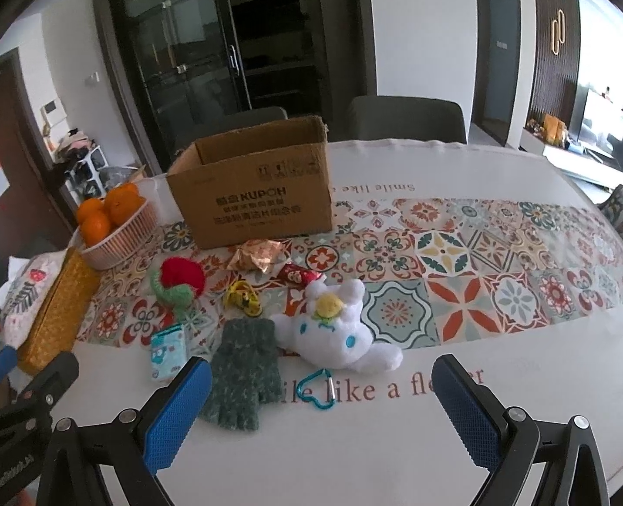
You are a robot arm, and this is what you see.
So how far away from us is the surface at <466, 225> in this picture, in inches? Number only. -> 16.1
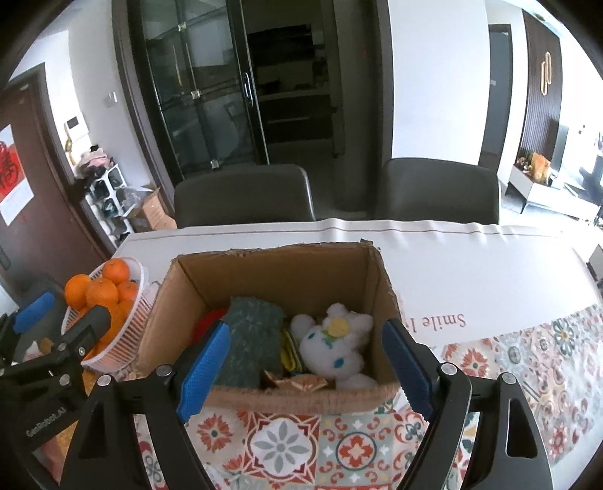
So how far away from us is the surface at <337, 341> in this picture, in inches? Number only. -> 9.8
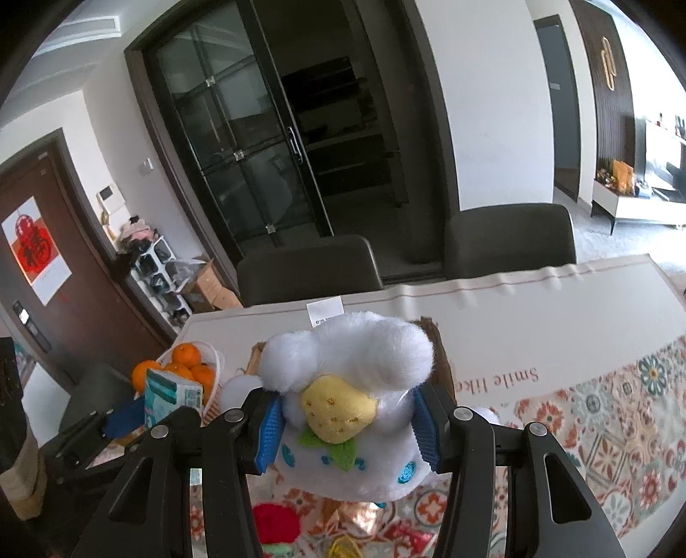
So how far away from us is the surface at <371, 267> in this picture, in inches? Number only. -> 23.0
